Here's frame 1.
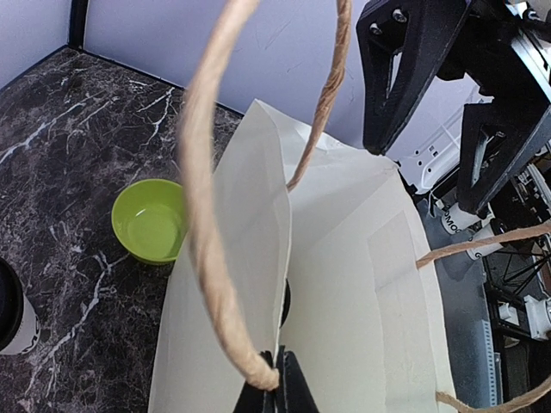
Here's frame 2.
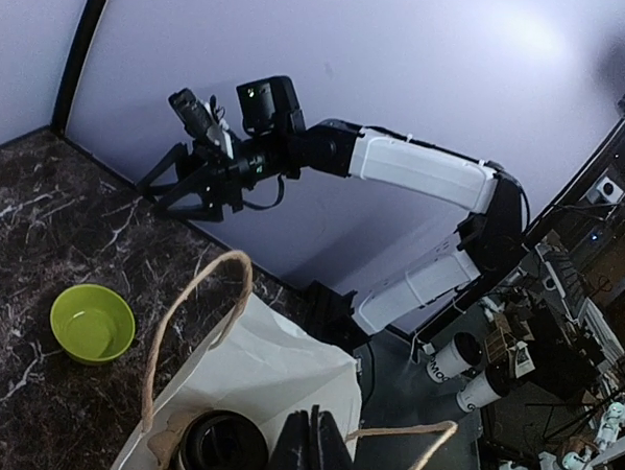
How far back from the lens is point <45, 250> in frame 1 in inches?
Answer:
~11.4 in
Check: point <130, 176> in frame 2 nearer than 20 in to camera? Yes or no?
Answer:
no
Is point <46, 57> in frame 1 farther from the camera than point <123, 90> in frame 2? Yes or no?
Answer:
no
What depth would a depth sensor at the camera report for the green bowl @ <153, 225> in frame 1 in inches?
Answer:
~14.3 in
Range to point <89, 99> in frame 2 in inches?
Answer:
~26.0 in
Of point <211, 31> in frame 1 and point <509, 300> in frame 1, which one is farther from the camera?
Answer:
point <509, 300> in frame 1
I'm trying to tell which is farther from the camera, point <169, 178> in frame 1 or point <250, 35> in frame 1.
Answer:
point <250, 35> in frame 1
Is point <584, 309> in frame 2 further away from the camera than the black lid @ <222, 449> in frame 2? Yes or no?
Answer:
yes
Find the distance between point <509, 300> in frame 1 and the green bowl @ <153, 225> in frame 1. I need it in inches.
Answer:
~36.9 in
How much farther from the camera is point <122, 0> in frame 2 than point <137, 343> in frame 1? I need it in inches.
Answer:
10.3 in
